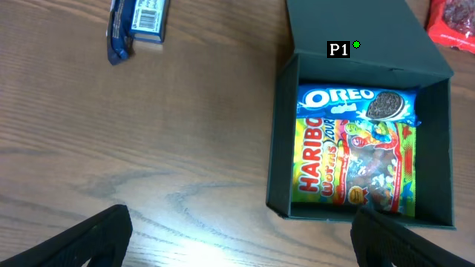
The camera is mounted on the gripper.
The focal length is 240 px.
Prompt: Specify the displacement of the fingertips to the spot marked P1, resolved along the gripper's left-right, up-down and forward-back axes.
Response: Right by 14.3 cm, then up by 4.1 cm, then forward by 23.9 cm

